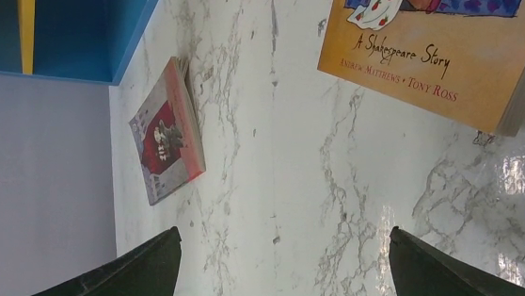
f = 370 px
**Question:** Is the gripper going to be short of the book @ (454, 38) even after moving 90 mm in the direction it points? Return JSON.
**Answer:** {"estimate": false}

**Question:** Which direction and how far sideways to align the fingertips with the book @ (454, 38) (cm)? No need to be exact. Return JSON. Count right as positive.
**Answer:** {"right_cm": 7}

